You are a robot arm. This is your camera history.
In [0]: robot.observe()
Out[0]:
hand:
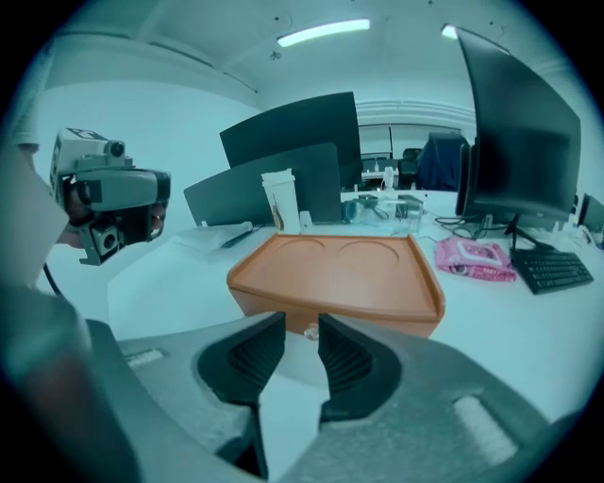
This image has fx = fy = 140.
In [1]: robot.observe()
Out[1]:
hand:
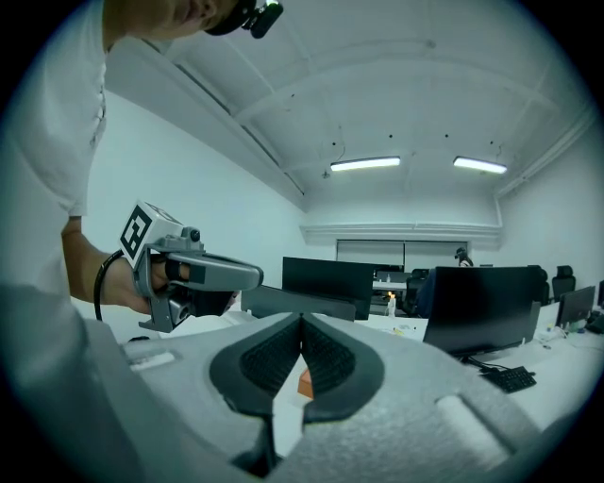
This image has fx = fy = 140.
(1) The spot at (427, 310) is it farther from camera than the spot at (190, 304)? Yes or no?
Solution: Yes
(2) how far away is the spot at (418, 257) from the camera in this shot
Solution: 3.133 m
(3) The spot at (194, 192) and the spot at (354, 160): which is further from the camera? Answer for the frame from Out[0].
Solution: The spot at (194, 192)
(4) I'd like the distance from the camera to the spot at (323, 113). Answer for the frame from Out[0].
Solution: 0.437 m
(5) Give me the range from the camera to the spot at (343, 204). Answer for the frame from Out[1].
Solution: 3.890 m
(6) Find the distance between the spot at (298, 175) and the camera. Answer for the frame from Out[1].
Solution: 3.828 m
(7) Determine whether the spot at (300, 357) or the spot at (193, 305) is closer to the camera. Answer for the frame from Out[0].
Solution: The spot at (300, 357)
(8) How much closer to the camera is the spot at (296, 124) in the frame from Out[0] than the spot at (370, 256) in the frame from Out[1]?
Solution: 3.273 m
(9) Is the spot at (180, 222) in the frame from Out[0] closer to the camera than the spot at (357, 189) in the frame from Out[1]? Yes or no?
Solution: Yes
